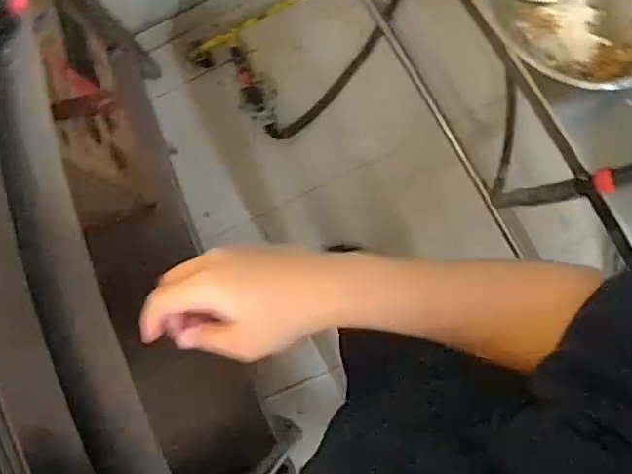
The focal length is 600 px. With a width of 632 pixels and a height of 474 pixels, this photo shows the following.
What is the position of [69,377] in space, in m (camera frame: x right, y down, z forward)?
(-0.265, 0.161, 0.605)

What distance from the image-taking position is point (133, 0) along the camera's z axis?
1.156 meters

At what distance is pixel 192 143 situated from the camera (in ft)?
4.697

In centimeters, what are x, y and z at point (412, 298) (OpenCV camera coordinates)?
(5.7, 3.8, 36.1)

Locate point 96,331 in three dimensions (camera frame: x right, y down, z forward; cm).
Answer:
(-23.3, 10.7, 61.1)

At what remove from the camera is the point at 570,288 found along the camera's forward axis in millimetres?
362

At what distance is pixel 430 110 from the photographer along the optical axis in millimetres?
1280

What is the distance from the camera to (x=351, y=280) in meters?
0.362

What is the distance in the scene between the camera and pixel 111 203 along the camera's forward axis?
1012 mm

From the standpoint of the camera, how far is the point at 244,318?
0.357m

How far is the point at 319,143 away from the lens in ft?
4.562

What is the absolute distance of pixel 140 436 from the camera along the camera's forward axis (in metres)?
0.592
